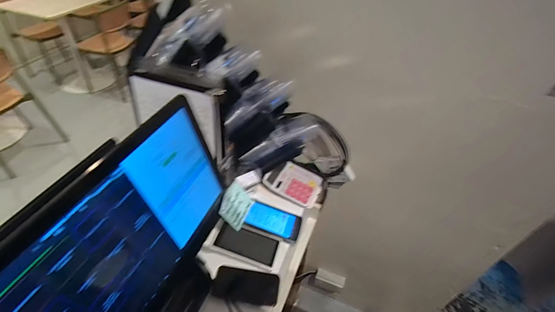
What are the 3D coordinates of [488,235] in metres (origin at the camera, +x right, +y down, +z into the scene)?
(0.596, 0.226, 0.811)

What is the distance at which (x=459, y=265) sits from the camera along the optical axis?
0.93 metres

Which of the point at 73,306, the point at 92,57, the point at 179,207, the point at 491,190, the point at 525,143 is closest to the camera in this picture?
the point at 73,306

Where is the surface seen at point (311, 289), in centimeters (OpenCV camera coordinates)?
(15.6, 61.8, 132.9)

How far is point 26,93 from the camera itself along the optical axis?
5.478ft

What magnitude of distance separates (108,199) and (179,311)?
29.4 centimetres

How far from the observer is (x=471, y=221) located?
0.82 metres

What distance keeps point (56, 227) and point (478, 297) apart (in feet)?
5.61

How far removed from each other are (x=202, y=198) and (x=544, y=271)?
58.58 inches

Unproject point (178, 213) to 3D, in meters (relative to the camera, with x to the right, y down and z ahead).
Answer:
(-0.154, 0.088, 0.445)

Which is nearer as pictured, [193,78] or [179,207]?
[179,207]

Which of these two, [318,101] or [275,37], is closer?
[275,37]

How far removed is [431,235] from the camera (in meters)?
0.93

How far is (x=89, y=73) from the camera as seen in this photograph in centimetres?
231.2

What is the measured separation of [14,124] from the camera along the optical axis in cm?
184.5

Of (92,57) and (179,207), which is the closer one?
(179,207)

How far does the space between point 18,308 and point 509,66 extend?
0.71 metres

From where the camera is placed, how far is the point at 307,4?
1.855 ft

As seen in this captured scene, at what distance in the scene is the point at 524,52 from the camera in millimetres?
415

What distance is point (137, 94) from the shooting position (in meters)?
0.67

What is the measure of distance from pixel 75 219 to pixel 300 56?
21.72 inches

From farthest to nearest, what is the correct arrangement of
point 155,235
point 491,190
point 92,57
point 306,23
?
point 92,57 → point 491,190 → point 306,23 → point 155,235

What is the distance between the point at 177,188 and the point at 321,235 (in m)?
0.78
